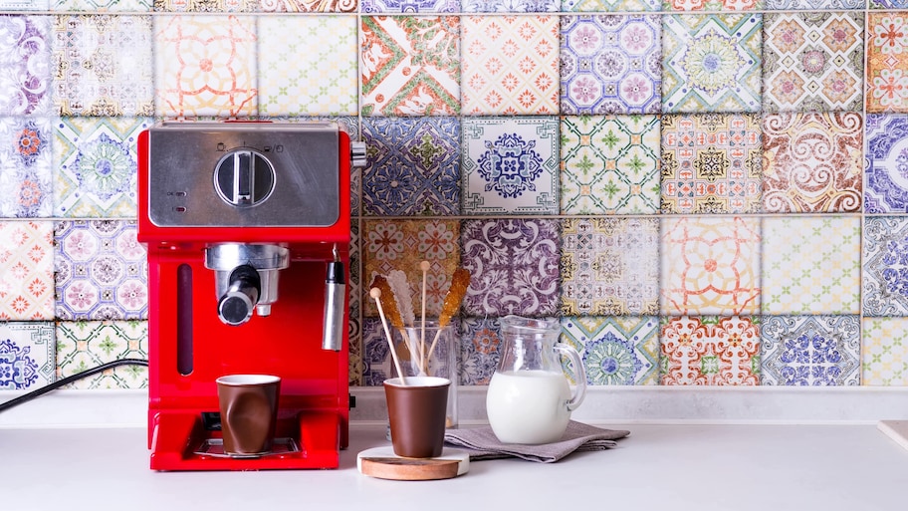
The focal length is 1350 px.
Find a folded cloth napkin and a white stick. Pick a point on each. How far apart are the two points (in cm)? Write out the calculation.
Folded cloth napkin: pixel (533, 452), depth ≈ 117.5 cm
White stick: pixel (387, 334), depth ≈ 121.6 cm
Offset across the image ≈ 16.3 cm
Depth offset = 121.6 - 117.5 = 4.1 cm
Straight-line distance = √(offset across the image² + depth offset²) = √(16.3² + 4.1²) = 16.8 cm
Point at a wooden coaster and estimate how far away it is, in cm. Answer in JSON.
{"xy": [411, 466], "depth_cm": 112.5}
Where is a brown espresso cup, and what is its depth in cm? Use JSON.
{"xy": [248, 412], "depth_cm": 114.9}
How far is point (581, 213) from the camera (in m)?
1.374
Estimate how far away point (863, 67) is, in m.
1.379
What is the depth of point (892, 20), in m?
1.377
